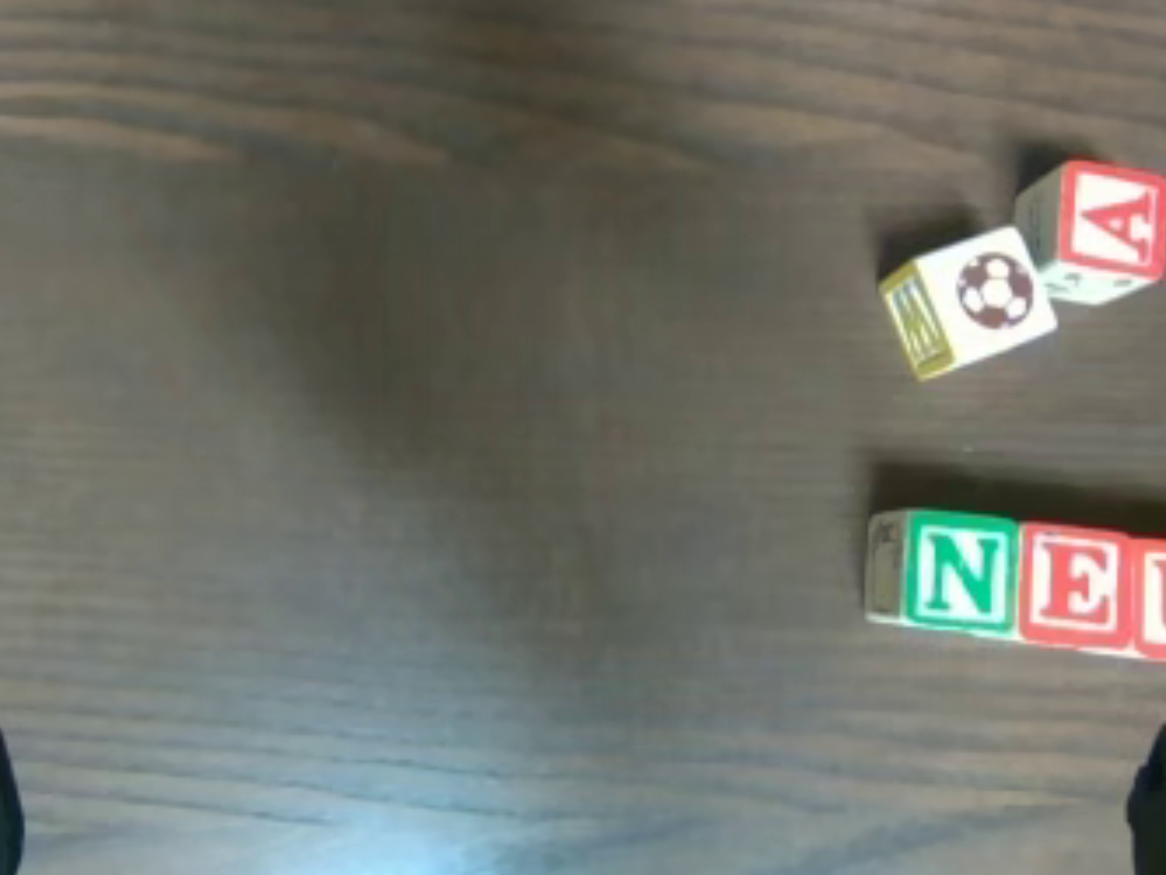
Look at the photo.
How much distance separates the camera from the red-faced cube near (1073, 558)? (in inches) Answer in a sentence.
The red-faced cube near (1073, 558) lies at roughly 11.4 inches from the camera.
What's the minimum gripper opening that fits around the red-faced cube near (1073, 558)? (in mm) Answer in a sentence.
The breadth of the red-faced cube near (1073, 558) is about 27 millimeters.
